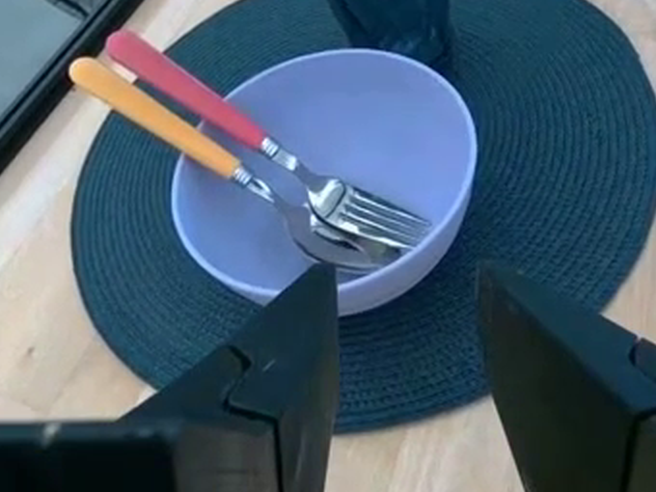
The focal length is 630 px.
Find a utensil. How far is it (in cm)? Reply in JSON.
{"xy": [354, 209], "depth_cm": 31.5}
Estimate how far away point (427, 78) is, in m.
0.306
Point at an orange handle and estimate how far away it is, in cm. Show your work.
Location: (93, 78)
Opposite edges: (74, 64), (234, 171)
Apparent span = √((234 − 74)² + (171 − 64)²) = 192 px
True span ≈ 9.1 cm
Depth = focal length × true span ÷ apparent span = 630 × 9.1 ÷ 192 = 29.9 cm
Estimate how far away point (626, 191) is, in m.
0.325
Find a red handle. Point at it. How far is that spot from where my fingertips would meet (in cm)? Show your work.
Where the fingertips would meet: at (402, 284), depth ≈ 11.0 cm
Red handle: at (132, 51), depth ≈ 31.4 cm
Forward = object depth − fingertip depth = 31.4 − 11.0 = 20.4 cm
Right of the fingertips ≈ -11.7 cm
Down from the fingertips ≈ -8.1 cm
Straight-line distance = √(forward² + right² + down²) = √(20.4² + (-11.7)² + (-8.1)²) = 24.9 cm
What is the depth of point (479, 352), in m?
0.289
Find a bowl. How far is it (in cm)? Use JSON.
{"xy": [359, 109], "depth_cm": 34.1}
